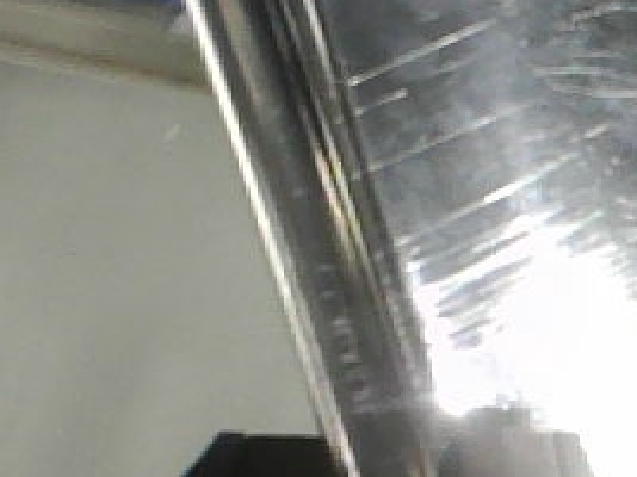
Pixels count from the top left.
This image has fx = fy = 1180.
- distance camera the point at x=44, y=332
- 1.046 metres, roughly.
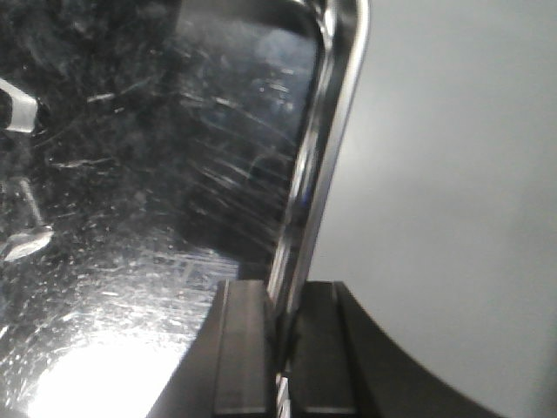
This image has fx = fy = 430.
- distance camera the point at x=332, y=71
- 0.143 metres, roughly.
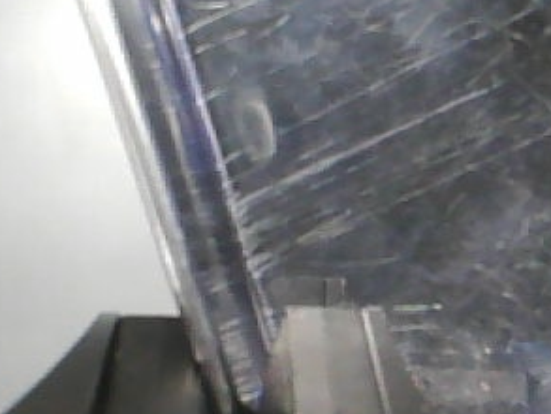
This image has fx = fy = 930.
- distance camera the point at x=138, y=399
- 0.098 metres, roughly.
